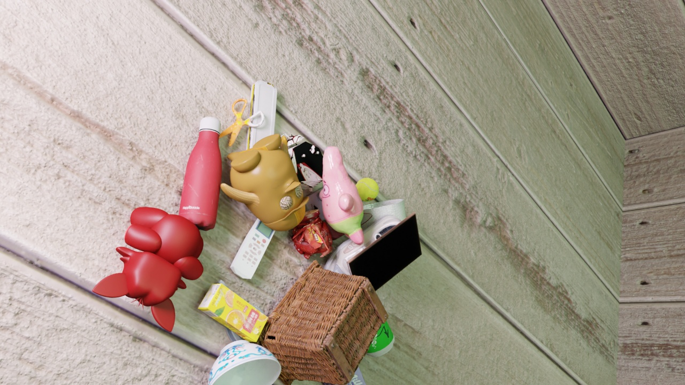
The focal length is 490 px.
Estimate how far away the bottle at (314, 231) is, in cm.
115.9
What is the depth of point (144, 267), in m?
0.825
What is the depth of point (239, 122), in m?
1.104
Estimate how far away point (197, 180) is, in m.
0.970
